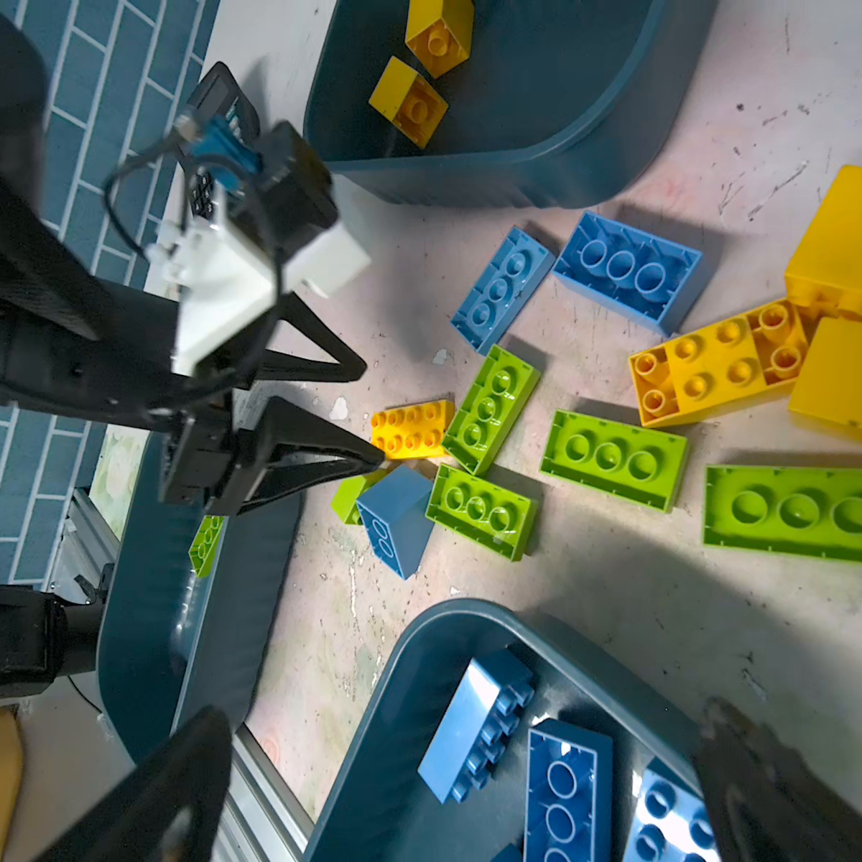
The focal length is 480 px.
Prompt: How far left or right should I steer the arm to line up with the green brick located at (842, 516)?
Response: Right by 0.140 metres

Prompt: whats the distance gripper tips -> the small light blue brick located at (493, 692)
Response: About 0.131 metres

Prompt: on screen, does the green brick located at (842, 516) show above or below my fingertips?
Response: Above

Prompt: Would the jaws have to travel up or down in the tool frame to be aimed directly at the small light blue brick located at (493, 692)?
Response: Down

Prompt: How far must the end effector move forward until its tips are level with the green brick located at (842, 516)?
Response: About 0.082 metres

